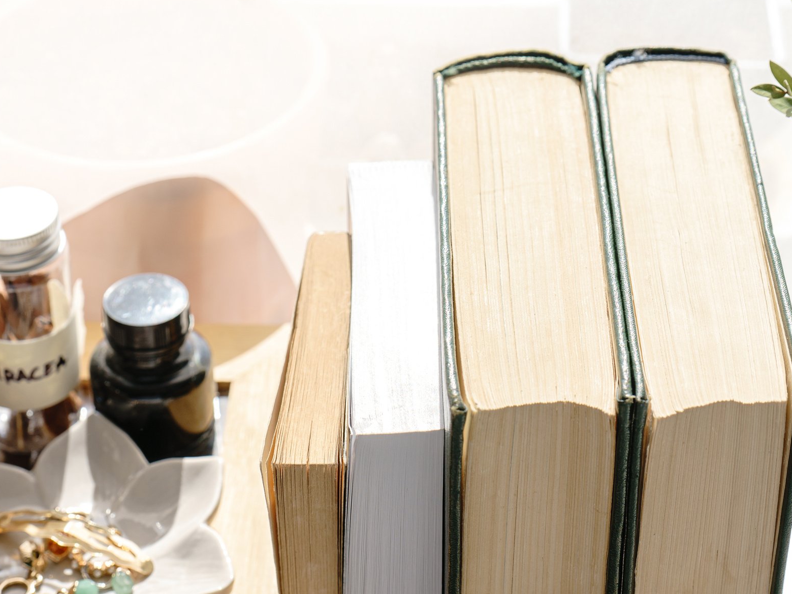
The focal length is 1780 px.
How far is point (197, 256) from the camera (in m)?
0.901
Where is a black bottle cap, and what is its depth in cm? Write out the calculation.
Location: (146, 312)
Endpoints: (102, 319), (188, 306)
Apparent span = √((188 - 102)² + (319 - 306)²) = 87 px
Real span ≈ 3.5 cm
Distance = focal length · real span / apparent span = 1780 · 3.5 / 87 = 71.6 cm
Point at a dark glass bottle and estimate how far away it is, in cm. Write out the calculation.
Location: (155, 369)
Endpoints: (131, 276), (175, 455)
Apparent span = √((175 - 131)² + (455 - 276)²) = 184 px
Real span ≈ 7.6 cm
Distance = focal length · real span / apparent span = 1780 · 7.6 / 184 = 73.5 cm
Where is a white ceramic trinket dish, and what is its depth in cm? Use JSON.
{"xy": [110, 500], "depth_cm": 75.1}
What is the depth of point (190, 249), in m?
0.904
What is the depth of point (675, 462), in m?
0.593
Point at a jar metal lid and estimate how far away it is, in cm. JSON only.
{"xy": [14, 229], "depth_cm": 70.9}
